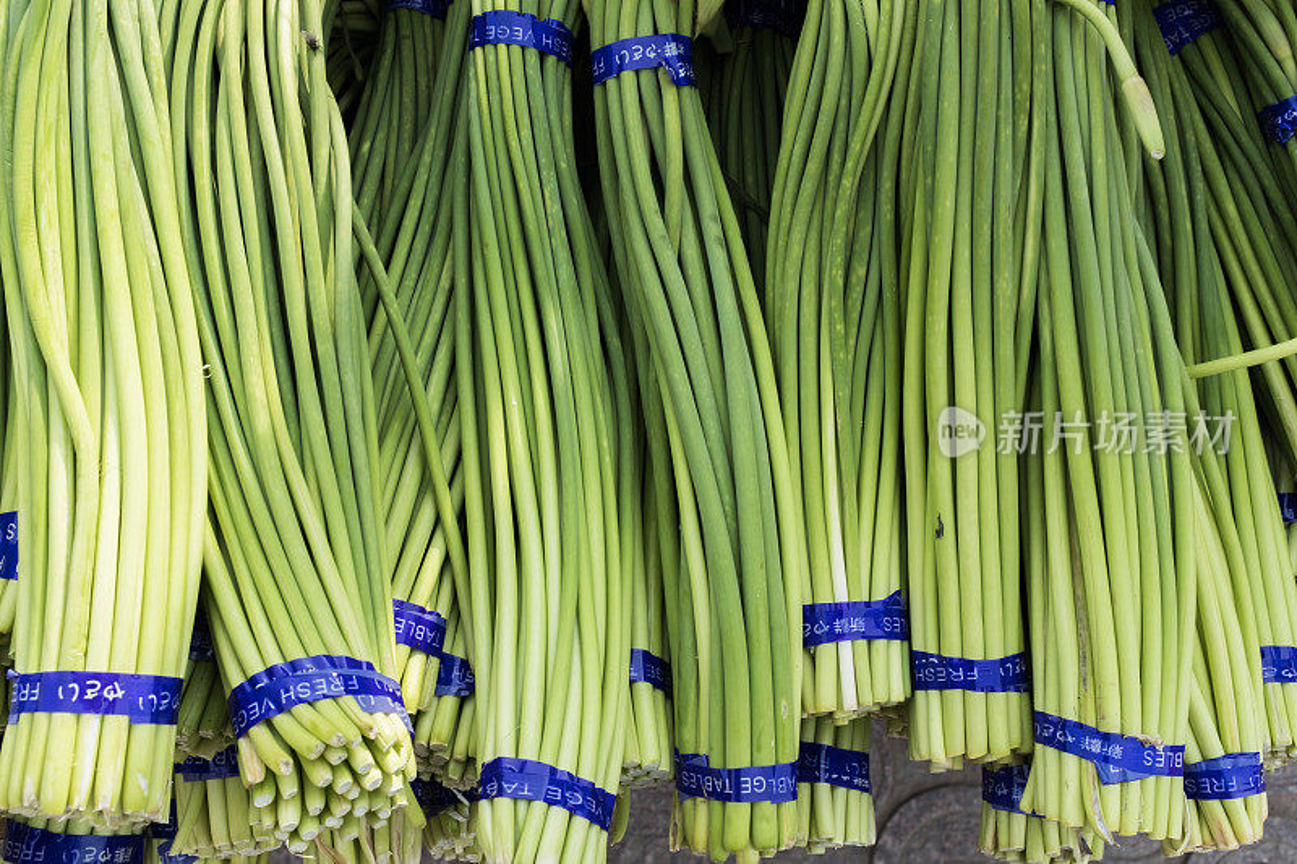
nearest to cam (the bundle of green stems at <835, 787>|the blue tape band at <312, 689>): blue tape band
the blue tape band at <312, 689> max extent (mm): 60
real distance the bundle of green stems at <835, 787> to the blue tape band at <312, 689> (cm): 23.3
